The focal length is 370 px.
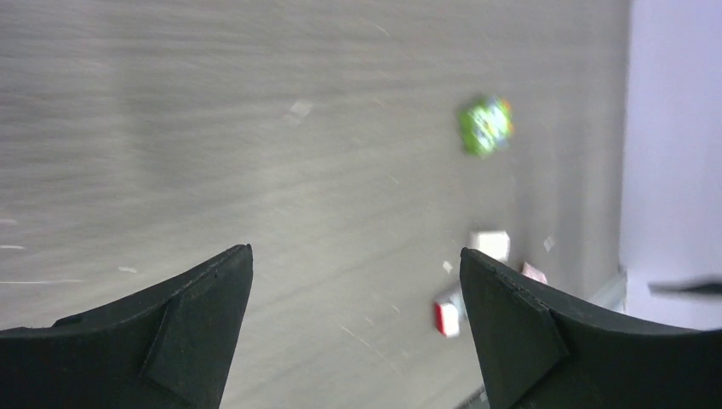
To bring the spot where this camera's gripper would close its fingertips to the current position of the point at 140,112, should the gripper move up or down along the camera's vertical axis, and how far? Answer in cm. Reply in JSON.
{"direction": "up", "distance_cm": 7.5}

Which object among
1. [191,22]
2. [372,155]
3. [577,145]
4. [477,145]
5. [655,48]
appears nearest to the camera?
[191,22]

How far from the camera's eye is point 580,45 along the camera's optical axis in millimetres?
536

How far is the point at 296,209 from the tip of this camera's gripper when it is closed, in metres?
0.152

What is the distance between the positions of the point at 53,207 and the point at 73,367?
0.195 meters

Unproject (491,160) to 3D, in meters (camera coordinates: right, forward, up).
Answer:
(0.157, 0.439, 0.056)

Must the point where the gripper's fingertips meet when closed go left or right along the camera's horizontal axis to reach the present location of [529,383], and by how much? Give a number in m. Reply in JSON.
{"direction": "right", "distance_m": 0.042}

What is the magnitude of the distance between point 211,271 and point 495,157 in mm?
404

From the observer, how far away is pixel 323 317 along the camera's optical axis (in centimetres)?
32.1

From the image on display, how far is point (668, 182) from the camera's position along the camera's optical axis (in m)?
0.677

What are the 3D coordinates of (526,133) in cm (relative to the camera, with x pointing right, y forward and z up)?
(21.7, 48.0, 9.6)

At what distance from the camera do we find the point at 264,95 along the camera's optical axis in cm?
26.6

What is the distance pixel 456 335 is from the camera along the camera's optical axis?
443 millimetres

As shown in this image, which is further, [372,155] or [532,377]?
[372,155]

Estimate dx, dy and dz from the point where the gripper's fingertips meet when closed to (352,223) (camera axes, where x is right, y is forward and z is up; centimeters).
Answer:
(-0.4, 17.9, 0.3)

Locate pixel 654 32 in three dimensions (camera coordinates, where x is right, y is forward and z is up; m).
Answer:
(0.518, 0.641, 0.307)

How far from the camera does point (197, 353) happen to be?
98 millimetres

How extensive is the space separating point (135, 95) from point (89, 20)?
0.043 metres

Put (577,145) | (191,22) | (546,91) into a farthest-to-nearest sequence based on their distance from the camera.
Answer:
(577,145) → (546,91) → (191,22)

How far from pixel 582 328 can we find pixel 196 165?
0.780 ft

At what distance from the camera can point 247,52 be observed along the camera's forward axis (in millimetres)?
254

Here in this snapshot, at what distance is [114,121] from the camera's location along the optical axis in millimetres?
214

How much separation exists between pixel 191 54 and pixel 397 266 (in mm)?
252

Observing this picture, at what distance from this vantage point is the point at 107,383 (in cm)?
6.3

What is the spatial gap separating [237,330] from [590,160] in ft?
2.138

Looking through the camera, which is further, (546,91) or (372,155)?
(546,91)

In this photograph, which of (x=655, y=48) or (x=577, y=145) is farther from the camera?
(x=655, y=48)
